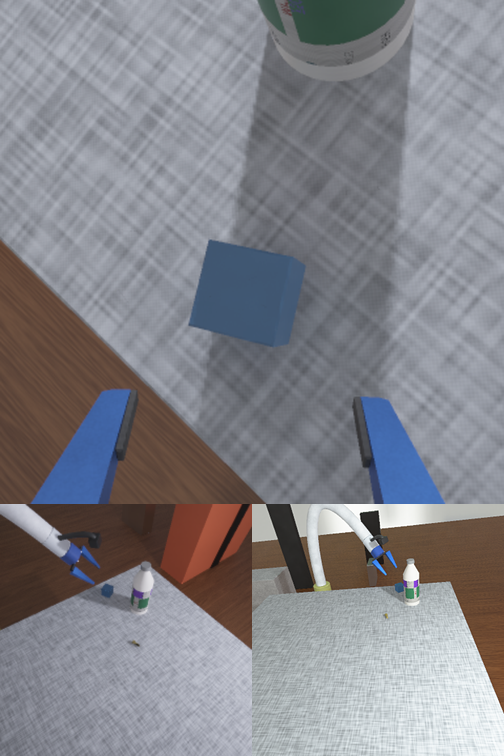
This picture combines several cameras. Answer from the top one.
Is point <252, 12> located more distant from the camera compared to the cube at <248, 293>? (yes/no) yes
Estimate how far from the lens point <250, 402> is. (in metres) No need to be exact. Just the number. 0.24
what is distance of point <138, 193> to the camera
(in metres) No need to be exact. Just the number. 0.26
